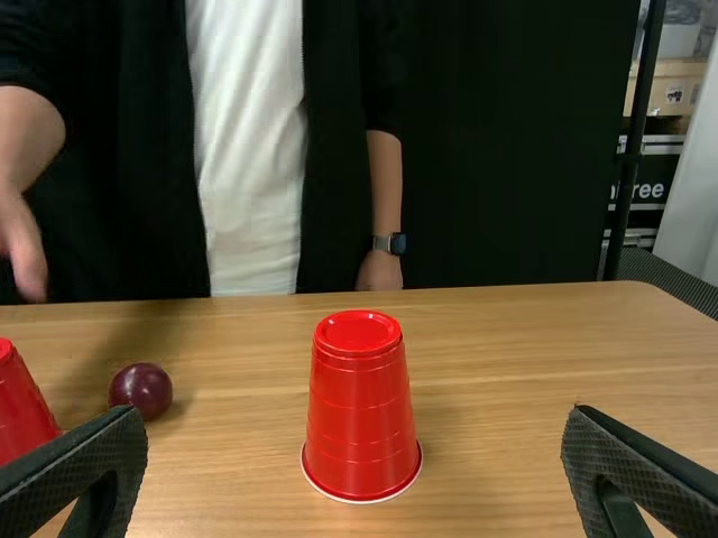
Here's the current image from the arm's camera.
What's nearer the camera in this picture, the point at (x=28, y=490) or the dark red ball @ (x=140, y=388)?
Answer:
The point at (x=28, y=490)
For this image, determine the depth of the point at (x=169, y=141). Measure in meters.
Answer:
0.605 m
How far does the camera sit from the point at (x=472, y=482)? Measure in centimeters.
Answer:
32.1 cm
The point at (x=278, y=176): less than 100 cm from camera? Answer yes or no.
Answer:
Yes
